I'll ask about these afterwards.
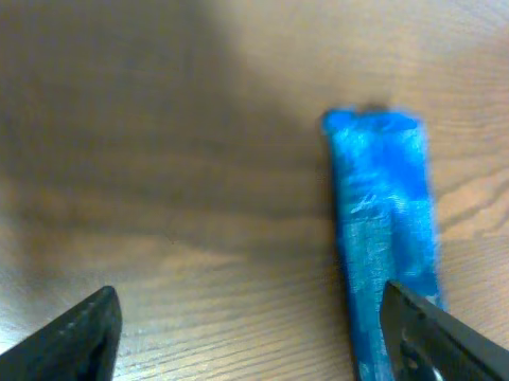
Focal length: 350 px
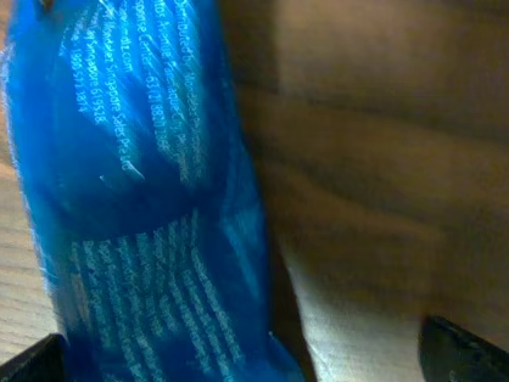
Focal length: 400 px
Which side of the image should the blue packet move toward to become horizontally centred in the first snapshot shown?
left
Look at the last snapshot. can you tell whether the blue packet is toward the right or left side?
left
